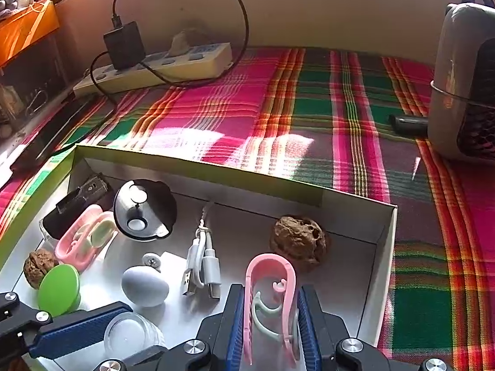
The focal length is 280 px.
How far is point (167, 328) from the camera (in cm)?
13.3
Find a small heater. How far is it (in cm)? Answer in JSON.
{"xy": [485, 111], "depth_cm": 14.1}
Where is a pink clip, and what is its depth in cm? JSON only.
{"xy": [93, 229], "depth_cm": 15.6}
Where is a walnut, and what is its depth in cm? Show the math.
Position in the image: (299, 239)
Edges: (276, 221), (323, 259)
Size in the image = sqrt((323 - 276)**2 + (259 - 221)**2) = 60 px
Actual size ~ 2.9 cm
Depth = focal length * actual size / size in the image = 280 * 2.9 / 60 = 13.5 cm
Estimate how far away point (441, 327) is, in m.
0.121
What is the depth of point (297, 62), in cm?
32.4
